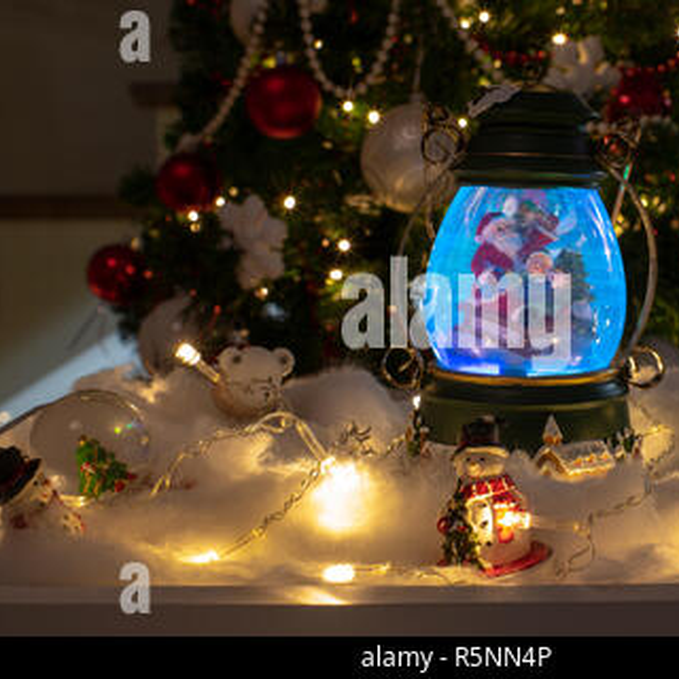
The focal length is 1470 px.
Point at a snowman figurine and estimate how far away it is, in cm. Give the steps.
Location: (486, 508)
Edges: (472, 423), (497, 576)
Span in pixels = √((497 − 472)² + (576 − 423)²) = 155 px
Actual span ≈ 8.9 cm
Depth = focal length × actual span ÷ span in pixels = 1470 × 8.9 ÷ 155 = 84.4 cm
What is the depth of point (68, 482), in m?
0.983
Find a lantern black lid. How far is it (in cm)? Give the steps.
Location: (533, 143)
Edges: (455, 164), (586, 134)
Span in pixels = √((586 − 455)² + (164 − 134)²) = 134 px
Actual span ≈ 8.8 cm
Depth = focal length × actual span ÷ span in pixels = 1470 × 8.8 ÷ 134 = 96.5 cm
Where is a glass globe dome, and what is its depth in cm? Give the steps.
Location: (525, 283)
Edges: (423, 310), (620, 257)
Span in pixels = √((620 − 423)² + (310 − 257)²) = 204 px
Actual span ≈ 13.4 cm
Depth = focal length × actual span ÷ span in pixels = 1470 × 13.4 ÷ 204 = 96.6 cm
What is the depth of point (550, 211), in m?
0.968
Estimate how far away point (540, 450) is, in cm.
94.0
